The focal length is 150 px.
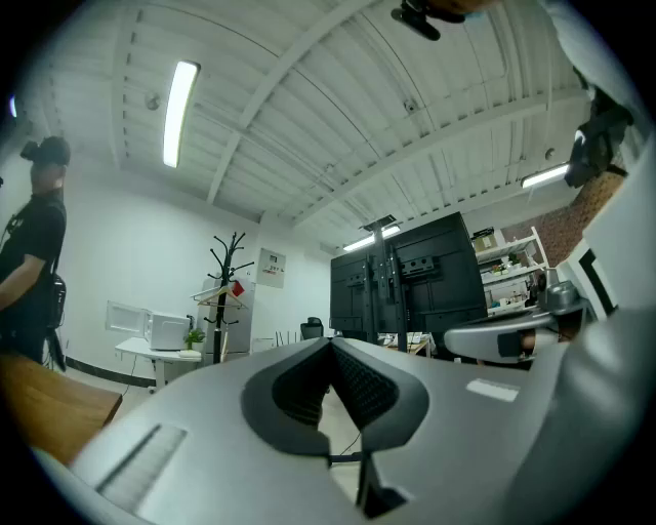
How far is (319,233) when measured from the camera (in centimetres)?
330.2

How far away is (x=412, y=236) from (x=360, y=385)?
1.10m

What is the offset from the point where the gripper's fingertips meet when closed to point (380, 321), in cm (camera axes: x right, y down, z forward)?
(34.8, 33.6, 85.5)

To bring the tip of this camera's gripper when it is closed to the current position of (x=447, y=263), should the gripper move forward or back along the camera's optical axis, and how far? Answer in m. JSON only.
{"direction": "forward", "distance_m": 0.651}

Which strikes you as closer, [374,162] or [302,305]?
[374,162]

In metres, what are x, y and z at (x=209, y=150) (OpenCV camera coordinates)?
(-1.423, -1.368, 1.346)

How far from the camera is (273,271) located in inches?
92.19

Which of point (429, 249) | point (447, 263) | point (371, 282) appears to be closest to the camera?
point (447, 263)

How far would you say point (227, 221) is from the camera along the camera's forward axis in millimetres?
2122

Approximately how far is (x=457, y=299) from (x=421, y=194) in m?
2.12

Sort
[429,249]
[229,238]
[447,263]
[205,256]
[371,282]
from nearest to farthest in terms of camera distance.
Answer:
[447,263]
[429,249]
[371,282]
[205,256]
[229,238]

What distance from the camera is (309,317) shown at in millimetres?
2660

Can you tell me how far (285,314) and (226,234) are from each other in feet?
5.04

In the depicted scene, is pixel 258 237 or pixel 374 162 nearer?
pixel 374 162

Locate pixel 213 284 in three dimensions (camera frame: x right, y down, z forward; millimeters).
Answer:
(-1154, 217, 1357)

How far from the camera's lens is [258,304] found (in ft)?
6.70

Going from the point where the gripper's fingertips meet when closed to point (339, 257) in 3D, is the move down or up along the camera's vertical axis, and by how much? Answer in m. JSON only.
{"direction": "up", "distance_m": 0.105}

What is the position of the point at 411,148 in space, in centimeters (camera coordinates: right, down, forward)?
(94.1, -129.0, 136.9)

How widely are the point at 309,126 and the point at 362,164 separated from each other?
2.607 ft

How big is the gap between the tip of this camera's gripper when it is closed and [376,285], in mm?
981

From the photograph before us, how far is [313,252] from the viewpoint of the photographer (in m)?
3.35

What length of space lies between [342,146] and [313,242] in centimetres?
217.2

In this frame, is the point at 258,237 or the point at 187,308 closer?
the point at 187,308

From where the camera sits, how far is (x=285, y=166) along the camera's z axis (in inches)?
69.01

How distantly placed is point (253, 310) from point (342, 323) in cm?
137.6

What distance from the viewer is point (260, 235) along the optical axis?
7.683ft

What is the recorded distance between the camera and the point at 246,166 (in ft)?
5.52
